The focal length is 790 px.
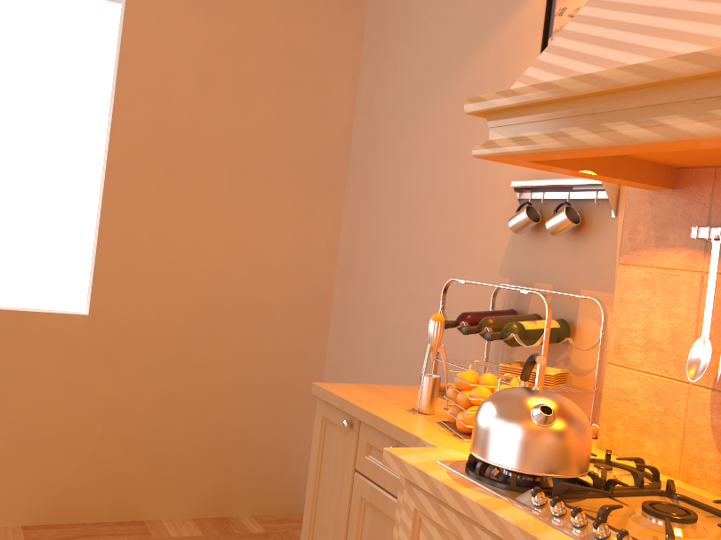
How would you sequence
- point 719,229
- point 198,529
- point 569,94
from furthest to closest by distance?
point 198,529 → point 719,229 → point 569,94

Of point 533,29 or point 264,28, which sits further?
point 264,28

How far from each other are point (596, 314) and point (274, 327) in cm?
179

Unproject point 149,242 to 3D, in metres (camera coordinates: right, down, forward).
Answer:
(-0.92, -0.12, 3.42)

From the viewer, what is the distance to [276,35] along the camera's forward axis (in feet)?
11.9

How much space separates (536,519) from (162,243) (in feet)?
7.91

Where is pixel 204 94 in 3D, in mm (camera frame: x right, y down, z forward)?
(-700, -785, 3478)

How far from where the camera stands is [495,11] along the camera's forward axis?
2874mm

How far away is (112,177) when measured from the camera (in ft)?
10.9

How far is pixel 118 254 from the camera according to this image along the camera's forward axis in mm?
3362

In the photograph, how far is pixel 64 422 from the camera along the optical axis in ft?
10.9

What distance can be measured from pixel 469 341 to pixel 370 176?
110cm

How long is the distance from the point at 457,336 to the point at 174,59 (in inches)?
67.9

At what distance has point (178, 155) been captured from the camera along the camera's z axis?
345 cm

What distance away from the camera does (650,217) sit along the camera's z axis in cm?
197

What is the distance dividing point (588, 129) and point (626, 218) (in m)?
0.65

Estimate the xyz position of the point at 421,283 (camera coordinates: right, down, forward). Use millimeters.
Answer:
(243, 54, 3152)

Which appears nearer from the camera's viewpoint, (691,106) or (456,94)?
(691,106)

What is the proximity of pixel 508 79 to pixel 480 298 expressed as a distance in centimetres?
78

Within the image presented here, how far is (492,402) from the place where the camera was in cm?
163

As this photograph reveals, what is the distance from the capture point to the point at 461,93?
302cm

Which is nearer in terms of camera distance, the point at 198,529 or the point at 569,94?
the point at 569,94

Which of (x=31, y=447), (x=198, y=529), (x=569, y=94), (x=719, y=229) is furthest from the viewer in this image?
(x=198, y=529)
